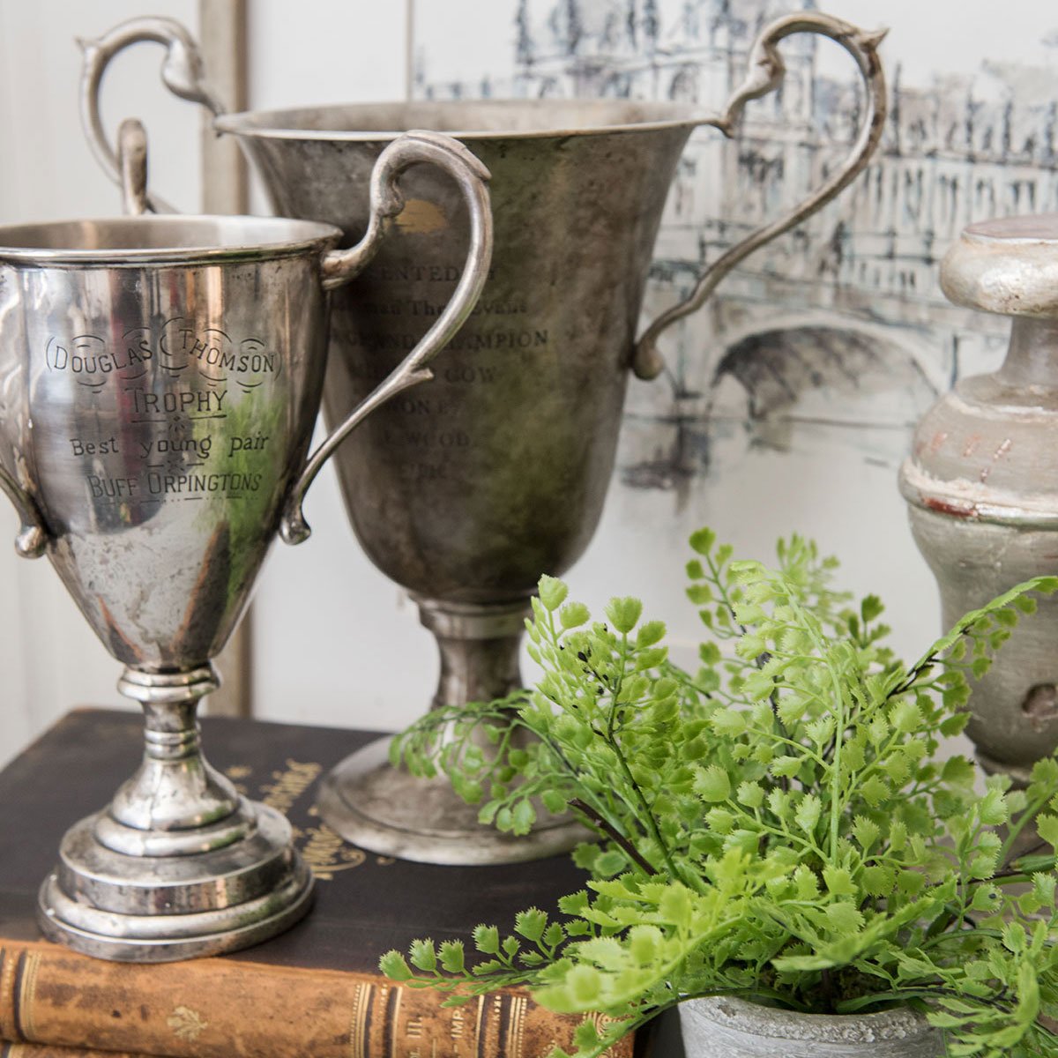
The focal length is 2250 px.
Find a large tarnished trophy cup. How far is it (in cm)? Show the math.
Position in the image: (502, 375)
Edge pixels: (413, 857), (533, 101)
Size in the image = sqrt((533 - 413)^2 + (857 - 101)^2) = 765 px
Actual size: about 21.8 cm
Distance from the camera = focal length * actual size / size in the image = 2250 * 21.8 / 765 = 64.1 cm
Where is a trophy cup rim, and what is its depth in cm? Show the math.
Position in the image: (462, 121)
Edge pixels: (217, 125), (716, 116)
Size in the image = sqrt((716 - 217)^2 + (125 - 116)^2) = 499 px
Actual size: about 15.2 cm
Distance from the camera = focal length * actual size / size in the image = 2250 * 15.2 / 499 = 68.5 cm
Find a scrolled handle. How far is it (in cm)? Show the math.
Position in the image: (368, 249)
Edge pixels: (301, 540), (454, 141)
Size in the image = sqrt((454 - 301)^2 + (540 - 141)^2) = 427 px
Actual size: about 11.1 cm
Distance from the camera = focal length * actual size / size in the image = 2250 * 11.1 / 427 = 58.5 cm
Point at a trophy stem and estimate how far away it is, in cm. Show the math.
Position in the image: (174, 850)
Edge pixels: (157, 962), (201, 666)
Size in the image = sqrt((201 - 157)^2 + (962 - 666)^2) = 299 px
Actual size: about 8.2 cm
Distance from the camera = focal length * actual size / size in the image = 2250 * 8.2 / 299 = 61.7 cm
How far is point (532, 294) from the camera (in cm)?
62.2
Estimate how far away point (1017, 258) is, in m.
0.584
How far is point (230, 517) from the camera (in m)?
0.594
